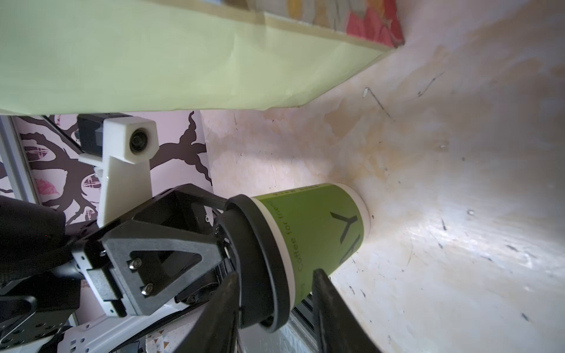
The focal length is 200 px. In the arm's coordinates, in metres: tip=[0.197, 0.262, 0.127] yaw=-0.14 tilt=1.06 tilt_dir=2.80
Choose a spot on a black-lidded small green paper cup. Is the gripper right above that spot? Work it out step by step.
Black-lidded small green paper cup: at (316, 217)
Where the gripper would land: (404, 214)
Gap right in the image ≈ -0.026 m
Gap up in the image ≈ 0.004 m
Image right, in the arm's axes = (cos(yaw), sin(yaw)) = (cos(-0.14), sin(-0.14)) = (0.990, -0.140)
Image up, in the arm's axes = (-sin(yaw), cos(yaw)) = (0.140, 0.990)
Move = gap right × image right + gap up × image up = -0.026 × (0.990, -0.140) + 0.004 × (0.140, 0.990) = (-0.025, 0.008) m
New position = tip + move = (0.197, 0.262) + (-0.025, 0.008) = (0.172, 0.270) m
Distance to move = √((-0.025)² + 0.008²) = 0.026 m
Lined up (within 0.02 m)? 0.026 ≥ 0.02, so no
